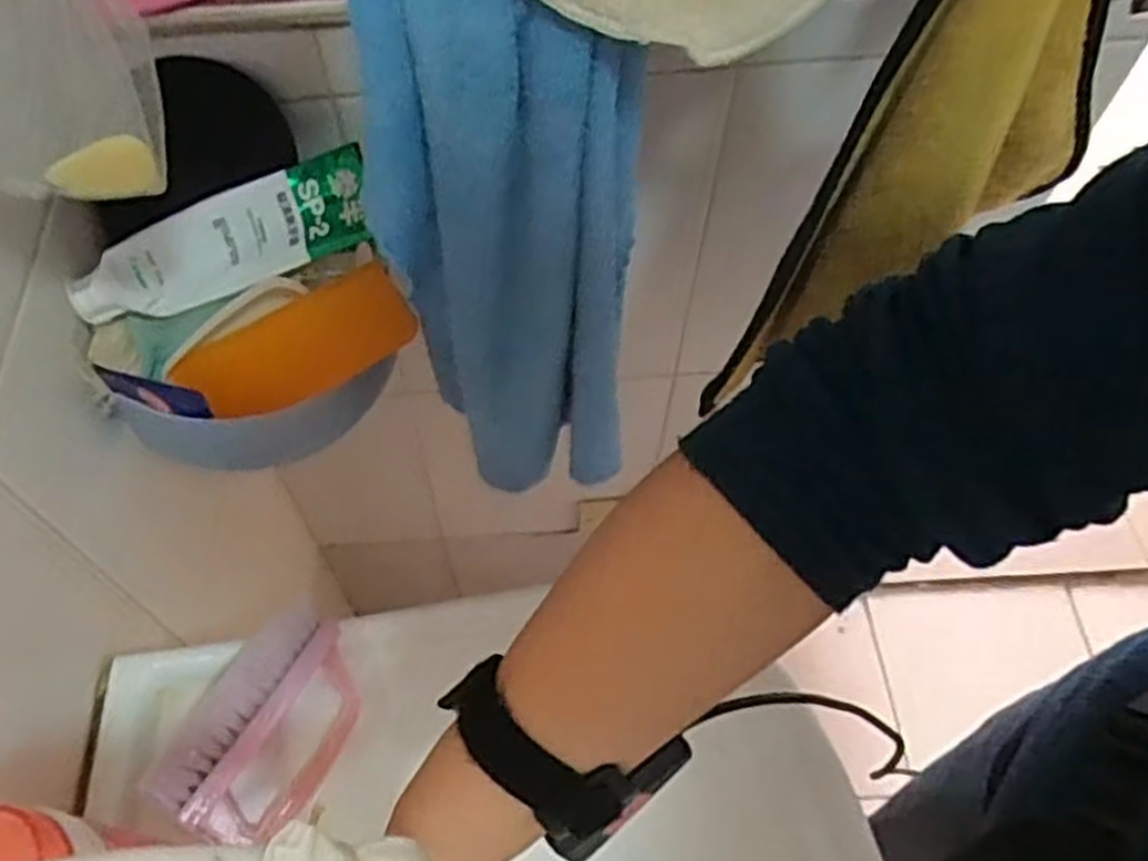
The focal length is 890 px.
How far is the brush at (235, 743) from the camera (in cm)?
49.0
